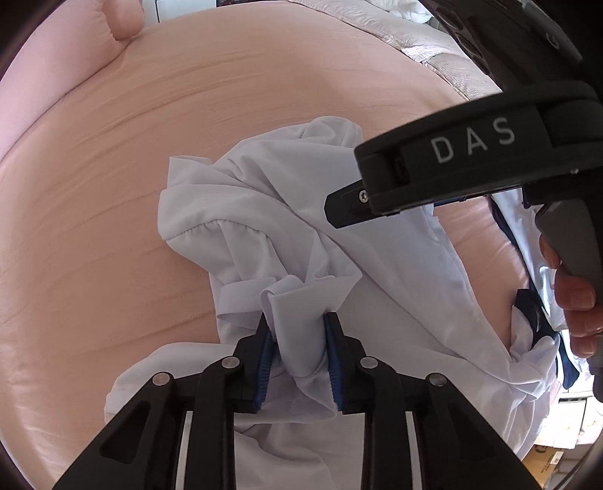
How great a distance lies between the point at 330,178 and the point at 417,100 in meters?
0.283

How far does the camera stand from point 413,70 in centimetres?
32.9

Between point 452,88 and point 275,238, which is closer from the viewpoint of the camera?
point 275,238

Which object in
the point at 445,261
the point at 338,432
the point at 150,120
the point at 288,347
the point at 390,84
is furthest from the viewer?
the point at 390,84

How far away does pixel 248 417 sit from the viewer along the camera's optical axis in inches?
3.99

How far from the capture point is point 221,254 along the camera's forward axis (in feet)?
0.416

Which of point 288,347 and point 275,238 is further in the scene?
point 275,238

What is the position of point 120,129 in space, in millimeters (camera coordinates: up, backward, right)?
(162, -203, -232)

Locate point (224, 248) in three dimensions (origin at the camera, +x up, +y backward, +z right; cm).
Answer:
(0.3, -12.7, -4.1)

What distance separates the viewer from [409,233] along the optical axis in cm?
15.6

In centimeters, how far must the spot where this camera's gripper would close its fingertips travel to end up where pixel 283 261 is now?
3.1

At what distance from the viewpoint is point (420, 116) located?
0.839 ft

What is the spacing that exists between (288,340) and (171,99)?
0.318 meters

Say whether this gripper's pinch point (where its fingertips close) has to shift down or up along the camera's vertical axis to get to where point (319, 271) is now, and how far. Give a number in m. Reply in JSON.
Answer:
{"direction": "up", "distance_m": 0.025}

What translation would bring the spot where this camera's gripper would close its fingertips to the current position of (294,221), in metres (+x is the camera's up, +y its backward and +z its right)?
(0.054, -0.008, -0.002)

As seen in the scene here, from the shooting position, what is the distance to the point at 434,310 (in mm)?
148

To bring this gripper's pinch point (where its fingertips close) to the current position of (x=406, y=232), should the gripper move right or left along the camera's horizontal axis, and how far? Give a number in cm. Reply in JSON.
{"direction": "right", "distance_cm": 7.9}

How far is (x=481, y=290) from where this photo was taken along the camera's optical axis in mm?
176

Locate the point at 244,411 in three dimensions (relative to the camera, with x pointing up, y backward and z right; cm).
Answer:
(-5.3, -6.3, -1.8)

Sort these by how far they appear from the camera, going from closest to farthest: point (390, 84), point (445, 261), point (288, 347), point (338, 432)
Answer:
point (288, 347), point (338, 432), point (445, 261), point (390, 84)

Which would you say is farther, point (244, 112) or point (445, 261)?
point (244, 112)

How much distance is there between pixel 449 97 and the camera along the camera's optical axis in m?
0.308

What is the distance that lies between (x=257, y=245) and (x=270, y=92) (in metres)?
0.225

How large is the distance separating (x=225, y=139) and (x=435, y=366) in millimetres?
272

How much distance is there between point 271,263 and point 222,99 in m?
0.231

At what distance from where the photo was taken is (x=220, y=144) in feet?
0.654

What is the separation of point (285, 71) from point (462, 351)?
0.392 metres
